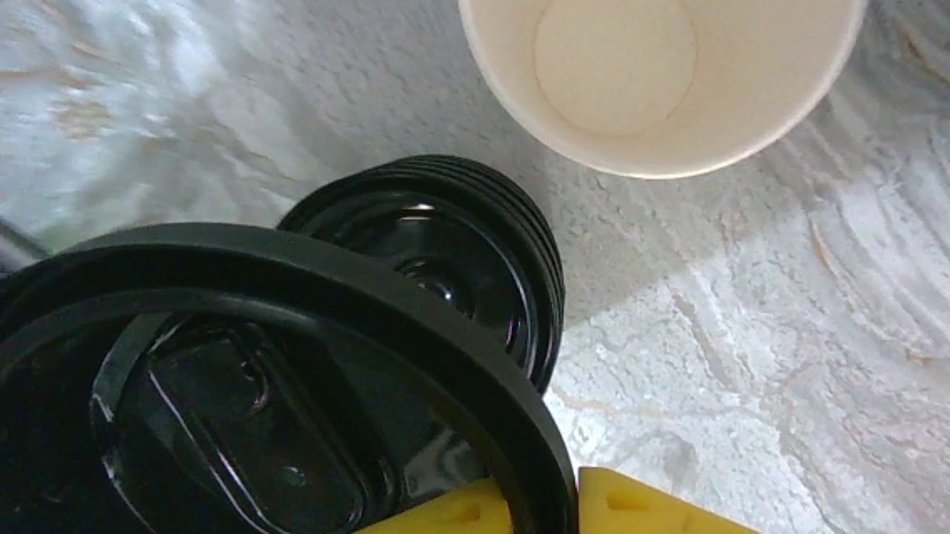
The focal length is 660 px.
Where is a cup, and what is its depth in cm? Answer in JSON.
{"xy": [663, 9], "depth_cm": 24.4}
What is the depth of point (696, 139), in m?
0.15
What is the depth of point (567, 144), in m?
0.14
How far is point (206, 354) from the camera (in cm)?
9.5
